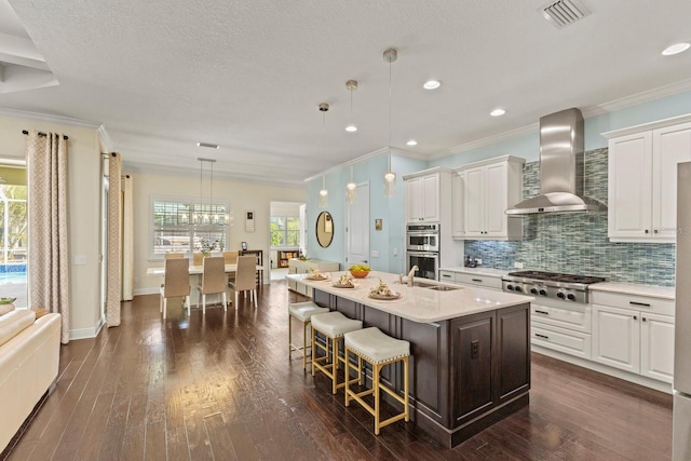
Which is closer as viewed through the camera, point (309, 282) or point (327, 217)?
point (309, 282)

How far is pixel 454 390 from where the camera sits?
2.09 m

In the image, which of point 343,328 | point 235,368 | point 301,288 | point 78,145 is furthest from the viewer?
point 301,288

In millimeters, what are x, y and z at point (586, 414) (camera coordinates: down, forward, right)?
(1428, 2418, 1877)

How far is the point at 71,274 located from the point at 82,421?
2494 millimetres

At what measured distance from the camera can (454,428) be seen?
2.07m

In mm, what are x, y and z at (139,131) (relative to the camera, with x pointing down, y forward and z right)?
(-1429, 4473, -2959)

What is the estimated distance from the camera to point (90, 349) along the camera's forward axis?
3.71 metres

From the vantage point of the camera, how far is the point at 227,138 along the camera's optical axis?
4.85 m

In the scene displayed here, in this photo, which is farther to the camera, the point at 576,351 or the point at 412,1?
the point at 576,351

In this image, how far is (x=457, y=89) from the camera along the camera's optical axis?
315 cm

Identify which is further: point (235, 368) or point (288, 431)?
point (235, 368)

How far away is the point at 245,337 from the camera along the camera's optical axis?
4.20 metres

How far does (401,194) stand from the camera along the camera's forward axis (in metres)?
5.41

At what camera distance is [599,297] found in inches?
122

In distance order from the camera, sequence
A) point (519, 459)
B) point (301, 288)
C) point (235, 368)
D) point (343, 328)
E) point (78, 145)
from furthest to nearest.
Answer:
1. point (301, 288)
2. point (78, 145)
3. point (235, 368)
4. point (343, 328)
5. point (519, 459)

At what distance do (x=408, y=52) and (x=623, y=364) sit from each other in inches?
136

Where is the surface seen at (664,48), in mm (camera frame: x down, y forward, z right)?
(-1423, 2424, 2488)

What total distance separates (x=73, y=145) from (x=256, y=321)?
135 inches

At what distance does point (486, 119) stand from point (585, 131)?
113 centimetres

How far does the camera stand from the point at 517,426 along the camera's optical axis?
2.26 m

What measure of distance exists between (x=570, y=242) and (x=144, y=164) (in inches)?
312

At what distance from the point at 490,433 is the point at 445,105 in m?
3.17
